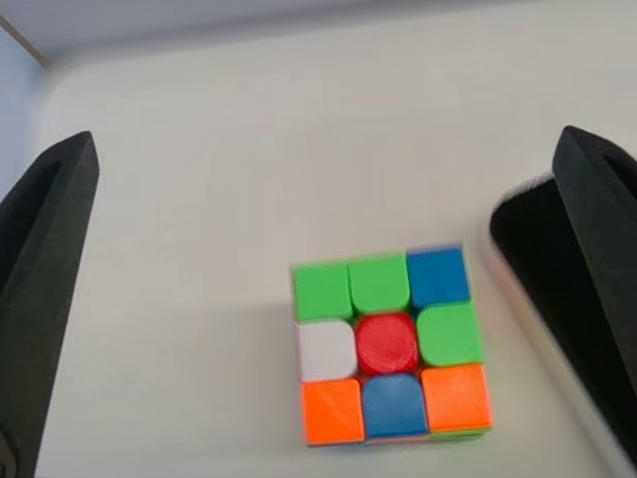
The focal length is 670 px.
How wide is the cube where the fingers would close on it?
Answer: 0.058 m
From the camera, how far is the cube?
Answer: 0.211 m
